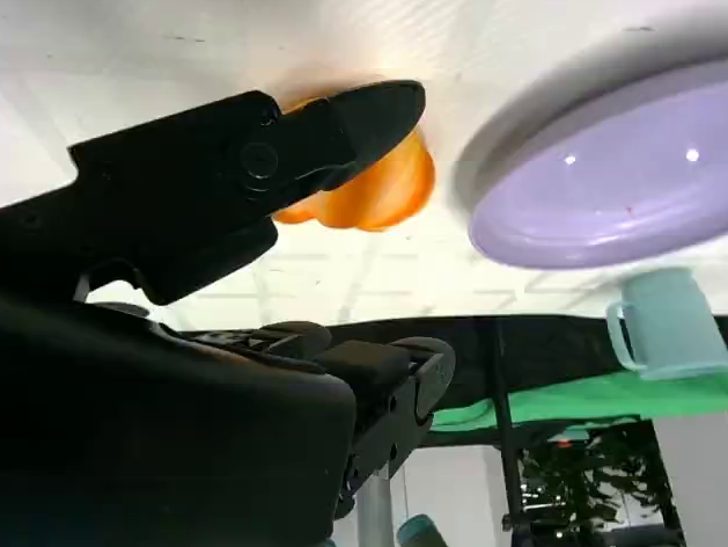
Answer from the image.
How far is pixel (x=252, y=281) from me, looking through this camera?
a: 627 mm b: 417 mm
b

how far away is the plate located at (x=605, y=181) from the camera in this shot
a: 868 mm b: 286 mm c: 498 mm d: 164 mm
b

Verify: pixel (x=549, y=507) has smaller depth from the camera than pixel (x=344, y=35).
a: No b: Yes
a

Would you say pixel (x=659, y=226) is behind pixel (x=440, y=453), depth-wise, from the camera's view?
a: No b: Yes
a

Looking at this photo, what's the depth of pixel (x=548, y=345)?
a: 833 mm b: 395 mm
a

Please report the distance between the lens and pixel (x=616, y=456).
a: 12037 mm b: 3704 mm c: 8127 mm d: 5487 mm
b

